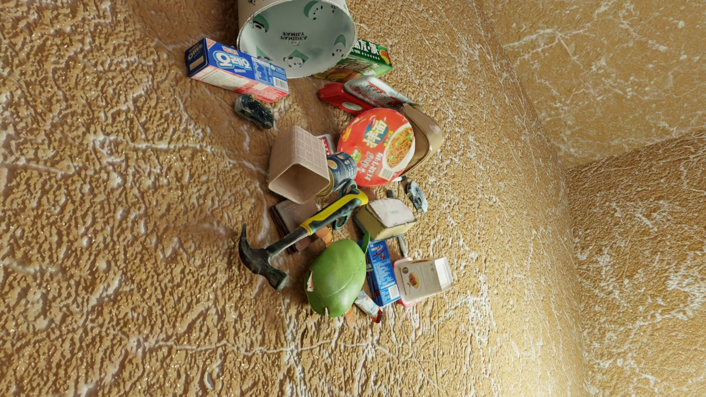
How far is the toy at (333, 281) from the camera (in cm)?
97.6
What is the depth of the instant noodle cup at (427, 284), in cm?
123.1
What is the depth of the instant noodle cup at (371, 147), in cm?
119.0
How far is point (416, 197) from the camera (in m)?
1.430
